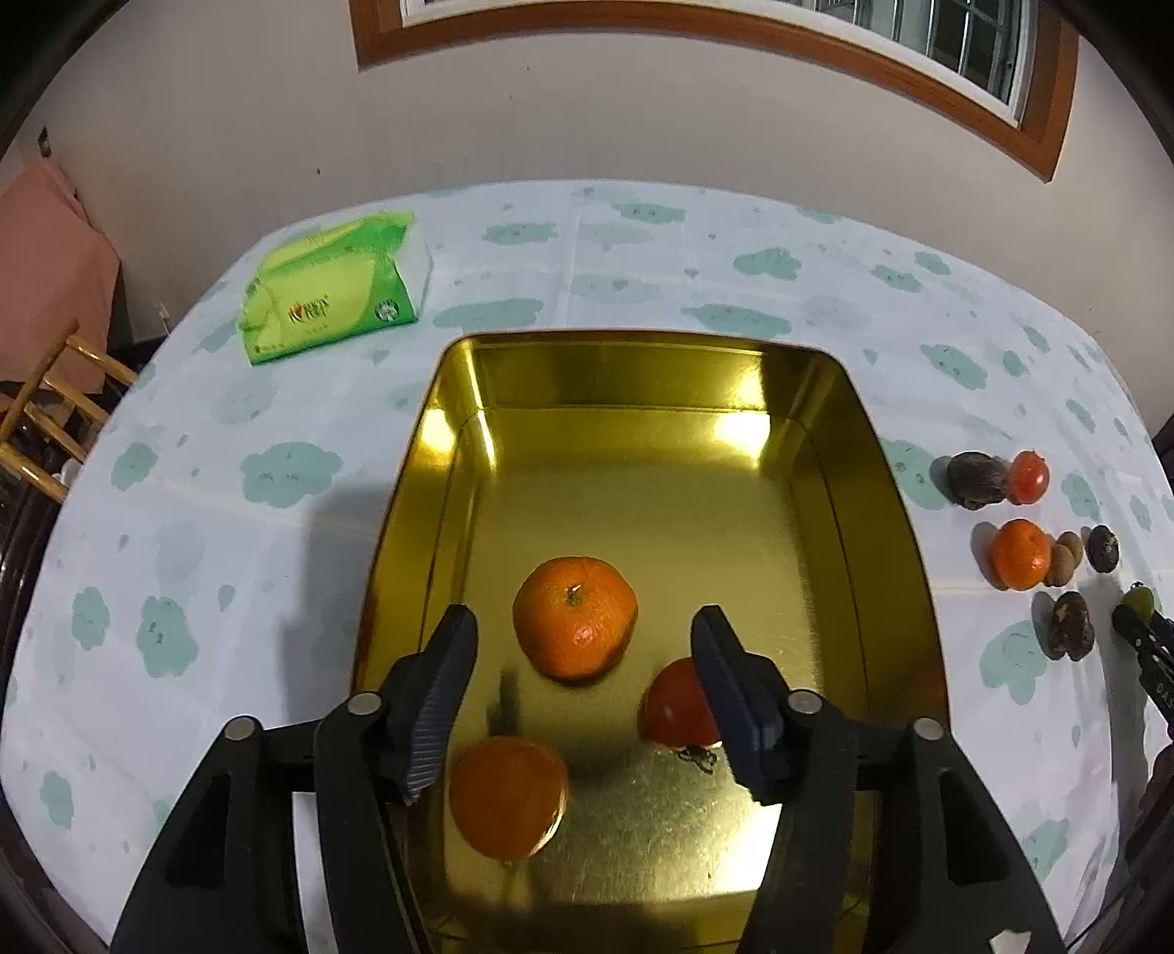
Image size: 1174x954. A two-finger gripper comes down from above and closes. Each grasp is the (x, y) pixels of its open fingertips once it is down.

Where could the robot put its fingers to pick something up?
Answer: [[464, 721], [570, 862]]

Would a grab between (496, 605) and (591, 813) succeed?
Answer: No

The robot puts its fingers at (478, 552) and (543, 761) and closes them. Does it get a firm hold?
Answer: No

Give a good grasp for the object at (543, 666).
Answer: [[489, 636], [666, 615]]

